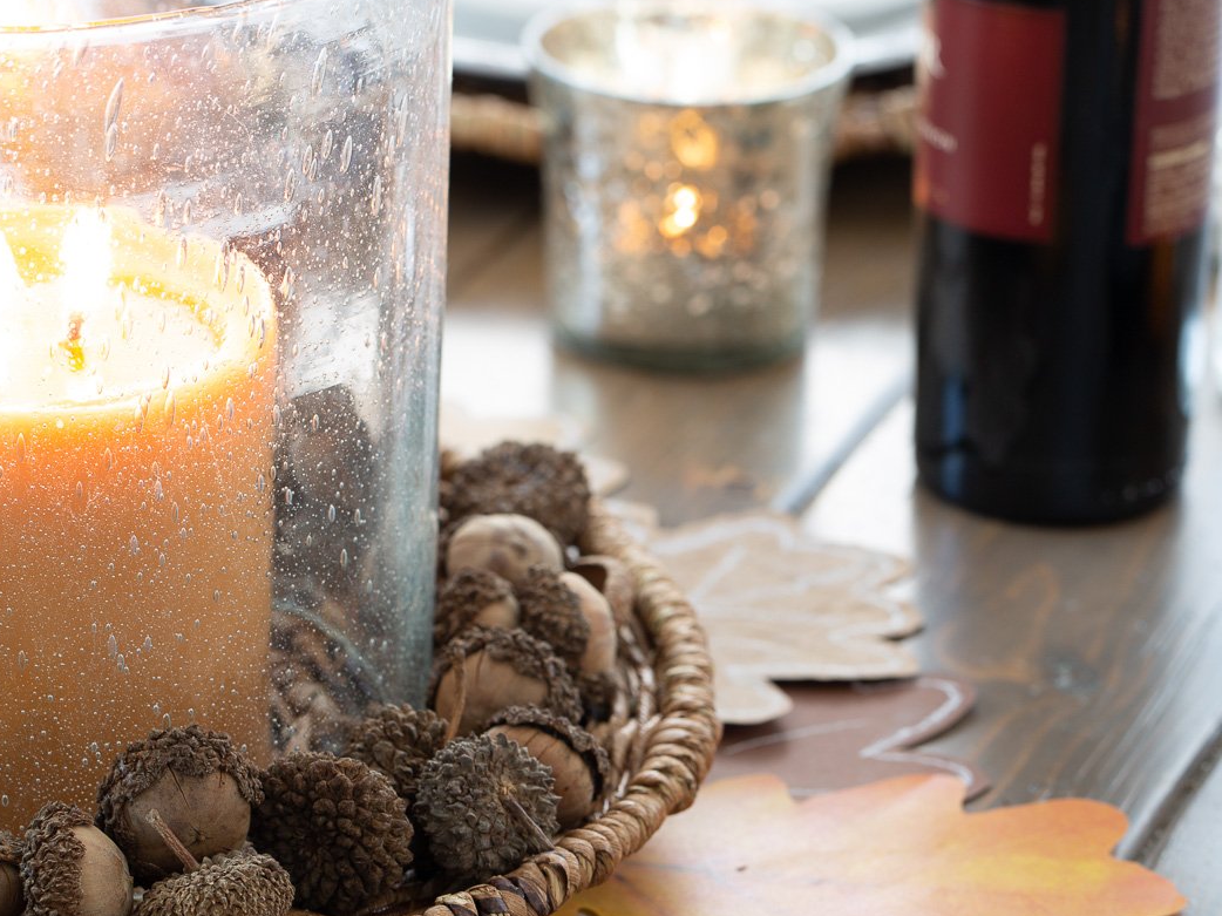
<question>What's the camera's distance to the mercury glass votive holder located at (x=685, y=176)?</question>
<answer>95.4 centimetres</answer>
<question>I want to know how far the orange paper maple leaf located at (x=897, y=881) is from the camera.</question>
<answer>75.5 centimetres</answer>
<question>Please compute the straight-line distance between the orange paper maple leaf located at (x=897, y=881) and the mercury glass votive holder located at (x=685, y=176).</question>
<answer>26.1 centimetres</answer>
